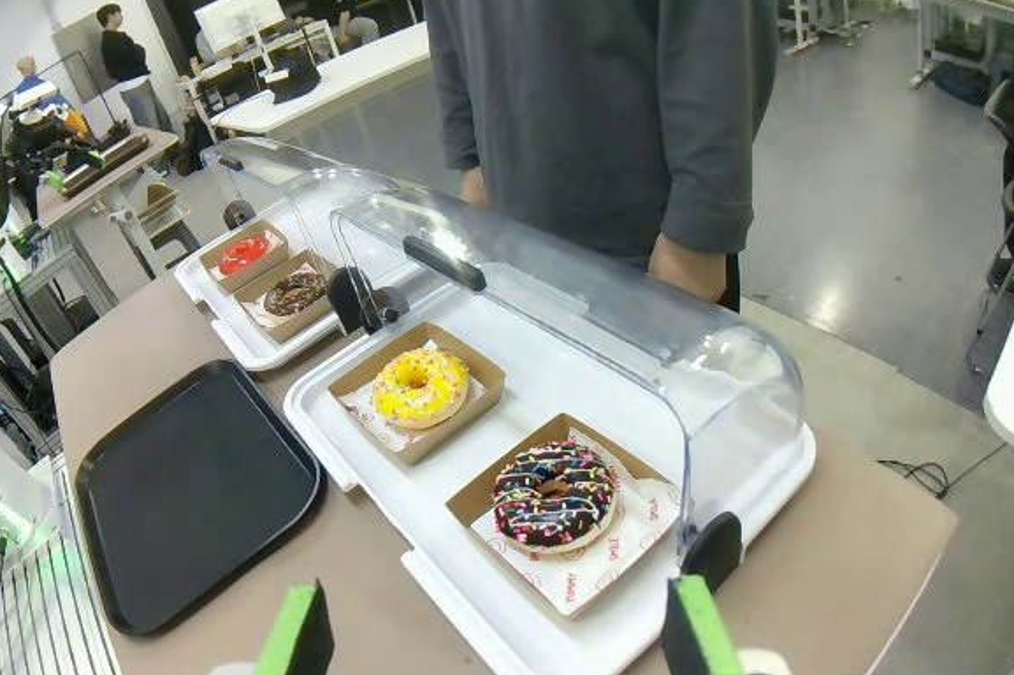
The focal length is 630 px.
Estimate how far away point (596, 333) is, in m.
0.341
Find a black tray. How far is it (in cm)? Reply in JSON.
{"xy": [202, 480], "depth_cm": 63.6}
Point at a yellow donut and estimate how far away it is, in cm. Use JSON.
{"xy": [422, 385], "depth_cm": 60.3}
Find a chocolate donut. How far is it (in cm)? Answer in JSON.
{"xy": [554, 494], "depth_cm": 45.6}
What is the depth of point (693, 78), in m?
0.479
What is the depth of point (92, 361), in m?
0.910
